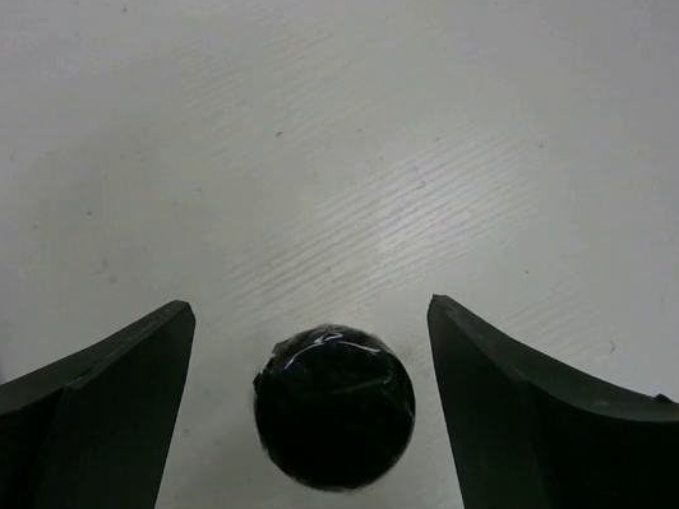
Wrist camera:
- Depth of pixel (623, 356) from the viewer? Answer in a sentence.
- Looking through the camera, pixel (623, 356) is about 23.2 cm away.
- Estimate the camera's range to pixel (337, 232). Answer in a sentence.
- The range from the camera to pixel (337, 232) is 24.0 cm.
- How far away from the viewer does pixel (444, 255) sit? Answer in a sentence.
- Along the camera's viewing axis, pixel (444, 255) is 23.9 cm out.
